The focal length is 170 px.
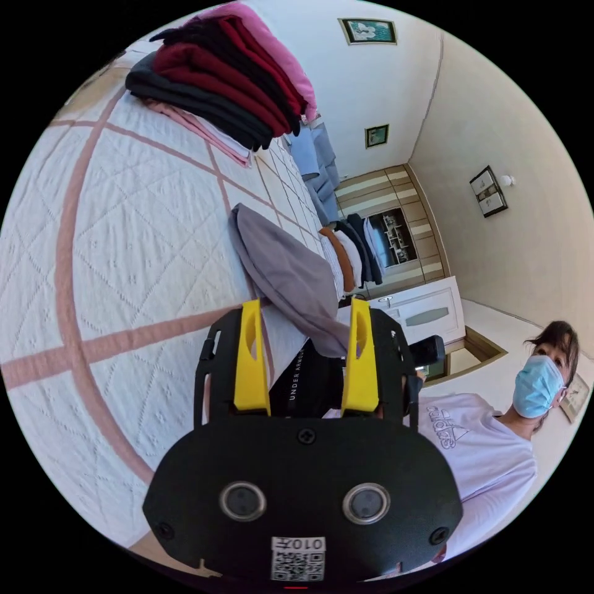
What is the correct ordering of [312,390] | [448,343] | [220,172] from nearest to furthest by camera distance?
1. [220,172]
2. [312,390]
3. [448,343]

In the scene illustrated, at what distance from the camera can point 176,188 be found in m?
0.132

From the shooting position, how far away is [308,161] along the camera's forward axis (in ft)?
5.646

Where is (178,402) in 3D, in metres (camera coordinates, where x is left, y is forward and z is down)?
(0.091, 0.099, 0.075)

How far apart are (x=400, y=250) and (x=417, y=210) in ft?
3.673

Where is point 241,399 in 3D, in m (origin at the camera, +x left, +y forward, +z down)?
(0.024, 0.063, 0.040)

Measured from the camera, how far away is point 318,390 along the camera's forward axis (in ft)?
1.638

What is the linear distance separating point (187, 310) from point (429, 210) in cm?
483.2

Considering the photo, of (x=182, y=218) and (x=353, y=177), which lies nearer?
(x=182, y=218)

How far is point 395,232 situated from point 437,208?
120.7 cm

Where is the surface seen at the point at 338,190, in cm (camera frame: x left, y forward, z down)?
(-98.8, 378.2, -284.7)

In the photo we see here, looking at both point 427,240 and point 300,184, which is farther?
point 427,240

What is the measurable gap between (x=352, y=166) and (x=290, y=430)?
4525 millimetres

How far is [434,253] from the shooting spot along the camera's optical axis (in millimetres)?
3221

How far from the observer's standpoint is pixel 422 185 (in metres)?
2.866

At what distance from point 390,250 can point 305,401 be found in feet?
13.631

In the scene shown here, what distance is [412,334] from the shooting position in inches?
87.35

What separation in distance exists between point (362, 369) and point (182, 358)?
129 mm

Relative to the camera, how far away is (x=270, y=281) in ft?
0.771

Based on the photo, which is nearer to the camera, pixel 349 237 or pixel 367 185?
pixel 349 237

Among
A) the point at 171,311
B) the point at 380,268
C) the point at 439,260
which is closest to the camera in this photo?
the point at 171,311

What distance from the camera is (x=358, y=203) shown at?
3.686 metres

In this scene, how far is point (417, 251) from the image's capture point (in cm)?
338.7
